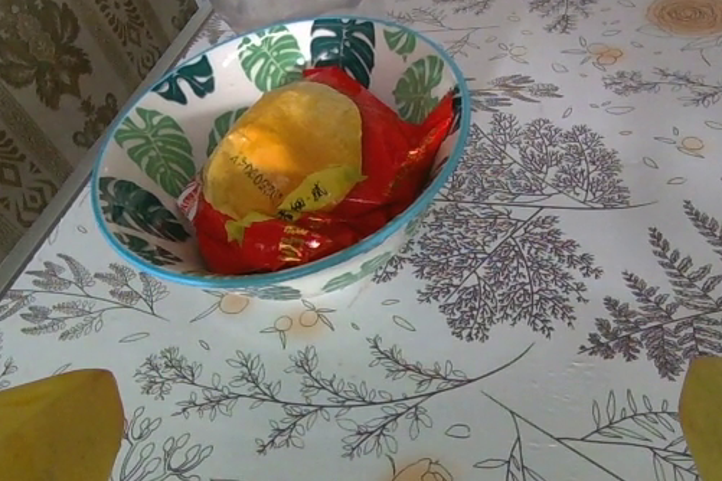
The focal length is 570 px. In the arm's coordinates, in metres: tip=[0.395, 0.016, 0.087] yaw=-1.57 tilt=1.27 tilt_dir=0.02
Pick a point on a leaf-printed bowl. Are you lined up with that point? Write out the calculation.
Leaf-printed bowl: at (154, 150)
Going straight down, the gripper lands: below the image
Gap right in the image ≈ -0.090 m
Gap up in the image ≈ 0.114 m
Image right, in the arm's axes = (cos(yaw), sin(yaw)) = (cos(-1.57), sin(-1.57)) = (0.001, -1.000)
Image up, in the arm's axes = (-sin(yaw), cos(yaw)) = (1.000, 0.001)
Move = gap right × image right + gap up × image up = -0.090 × (0.001, -1.000) + 0.114 × (1.000, 0.001) = (0.114, 0.090) m
Goal = tip + move = (0.395, 0.016) + (0.114, 0.090) = (0.509, 0.106) m
Distance to move = √(0.114² + 0.090²) = 0.145 m
Lined up (within 0.02 m)? 0.145 ≥ 0.02, so no
